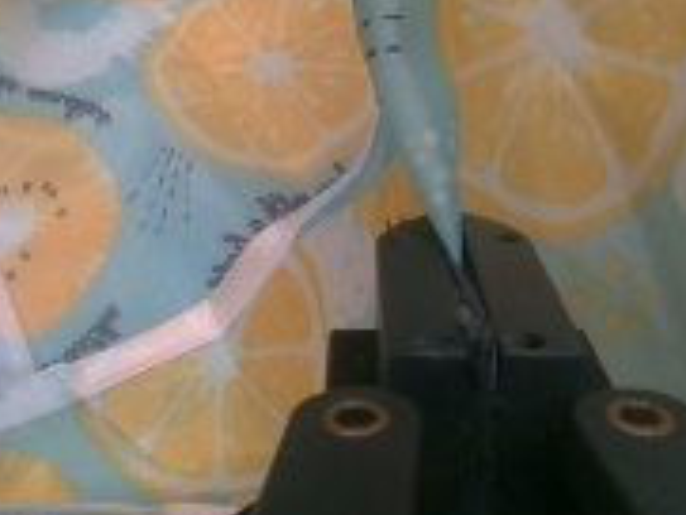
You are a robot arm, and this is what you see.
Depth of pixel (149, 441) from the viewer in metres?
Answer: 0.140 m
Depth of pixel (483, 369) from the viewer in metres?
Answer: 0.082 m
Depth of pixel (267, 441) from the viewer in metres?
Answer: 0.139 m
